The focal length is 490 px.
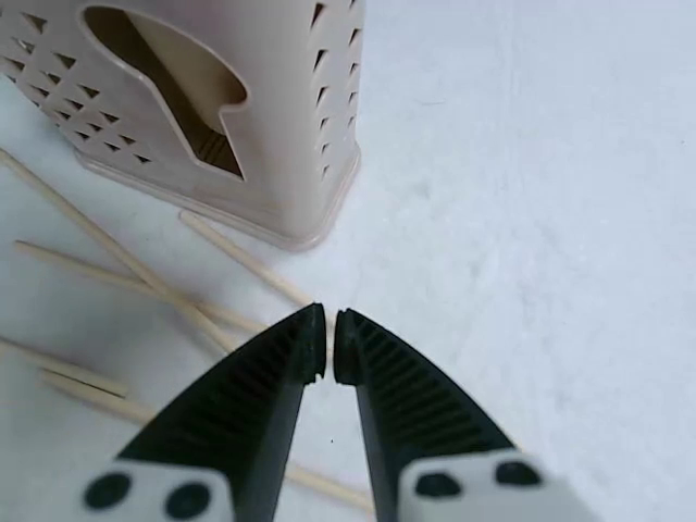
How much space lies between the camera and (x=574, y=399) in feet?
0.758

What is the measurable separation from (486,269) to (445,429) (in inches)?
6.82

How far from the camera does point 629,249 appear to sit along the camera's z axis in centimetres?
26.0

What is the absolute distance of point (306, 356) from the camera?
0.125 meters

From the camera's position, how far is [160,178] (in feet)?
0.817

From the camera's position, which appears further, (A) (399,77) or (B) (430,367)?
(A) (399,77)

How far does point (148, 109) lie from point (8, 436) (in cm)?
16.4

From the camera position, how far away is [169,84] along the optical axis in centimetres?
16.4

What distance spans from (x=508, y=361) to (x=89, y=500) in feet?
0.662

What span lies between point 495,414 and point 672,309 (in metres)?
0.108

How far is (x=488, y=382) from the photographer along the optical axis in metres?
0.234

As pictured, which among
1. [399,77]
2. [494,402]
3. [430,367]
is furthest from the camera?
[399,77]

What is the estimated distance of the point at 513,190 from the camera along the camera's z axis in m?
0.273

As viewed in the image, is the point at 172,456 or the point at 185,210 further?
the point at 185,210

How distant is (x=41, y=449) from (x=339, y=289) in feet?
0.502

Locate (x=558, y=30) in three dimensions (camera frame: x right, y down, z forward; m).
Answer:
(0.129, -0.148, 0.316)

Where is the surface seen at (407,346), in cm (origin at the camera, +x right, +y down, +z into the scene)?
(1.2, 2.1, 12.3)

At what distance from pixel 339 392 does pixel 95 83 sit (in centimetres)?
16.2

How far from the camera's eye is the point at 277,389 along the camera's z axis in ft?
0.339

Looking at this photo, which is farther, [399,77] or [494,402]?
[399,77]

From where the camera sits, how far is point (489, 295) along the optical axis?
0.250 metres

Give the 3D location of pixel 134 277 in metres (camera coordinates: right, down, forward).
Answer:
(-0.114, 0.008, 0.252)

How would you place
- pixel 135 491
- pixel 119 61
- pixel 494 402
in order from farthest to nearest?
1. pixel 494 402
2. pixel 119 61
3. pixel 135 491
